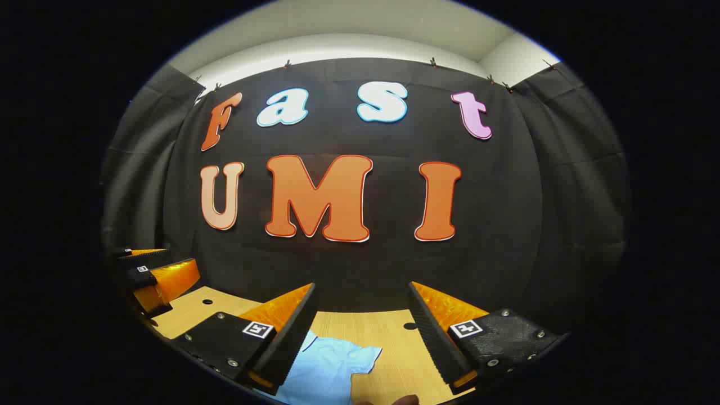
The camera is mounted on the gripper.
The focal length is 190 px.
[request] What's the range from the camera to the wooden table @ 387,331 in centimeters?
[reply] 45.8
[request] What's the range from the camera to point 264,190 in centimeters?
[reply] 55.4
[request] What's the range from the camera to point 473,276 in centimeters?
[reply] 58.0
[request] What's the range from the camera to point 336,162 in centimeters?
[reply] 55.6
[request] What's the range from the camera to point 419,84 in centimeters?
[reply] 57.2
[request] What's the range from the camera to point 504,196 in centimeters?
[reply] 56.5
